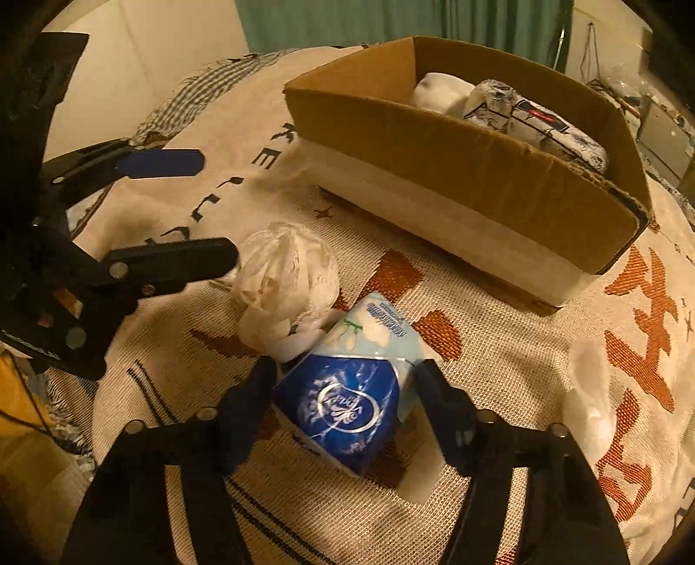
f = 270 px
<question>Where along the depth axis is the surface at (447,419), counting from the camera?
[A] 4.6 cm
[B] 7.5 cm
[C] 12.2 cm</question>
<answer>B</answer>
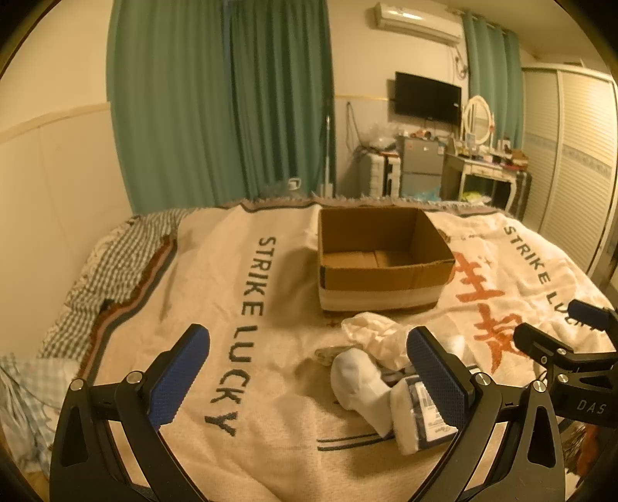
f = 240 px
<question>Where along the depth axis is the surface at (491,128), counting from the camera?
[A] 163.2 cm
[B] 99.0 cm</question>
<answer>A</answer>
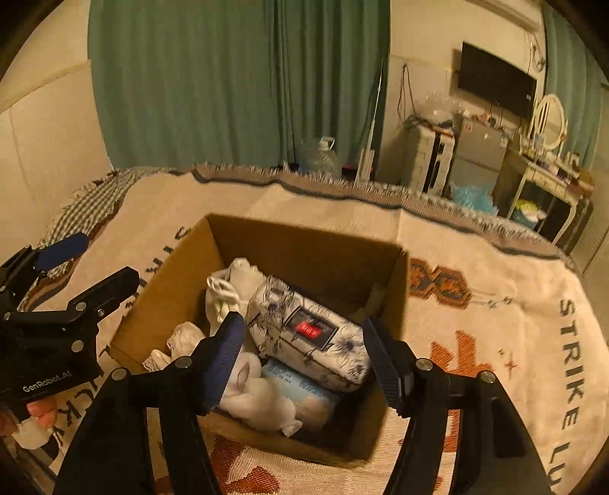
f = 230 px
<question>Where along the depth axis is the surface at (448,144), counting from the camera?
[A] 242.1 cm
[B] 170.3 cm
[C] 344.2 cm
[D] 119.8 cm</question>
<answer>D</answer>
